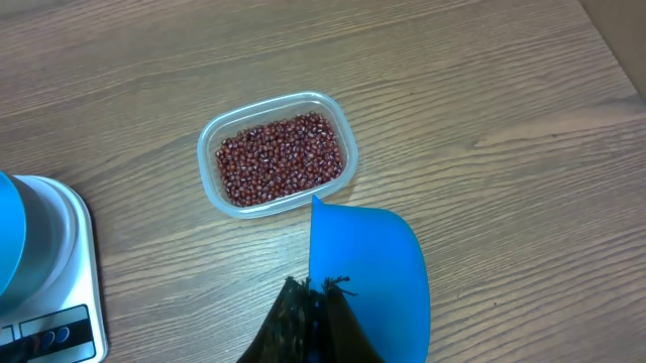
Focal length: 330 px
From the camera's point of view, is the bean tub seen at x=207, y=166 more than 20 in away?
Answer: No
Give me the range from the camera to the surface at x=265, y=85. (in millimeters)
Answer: 441 mm
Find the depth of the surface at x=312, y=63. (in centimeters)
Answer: 45.2 cm
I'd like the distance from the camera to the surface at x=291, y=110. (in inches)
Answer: 14.6 in
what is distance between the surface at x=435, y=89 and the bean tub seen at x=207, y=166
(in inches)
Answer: 12.4 in
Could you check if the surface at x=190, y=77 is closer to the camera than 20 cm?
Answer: No
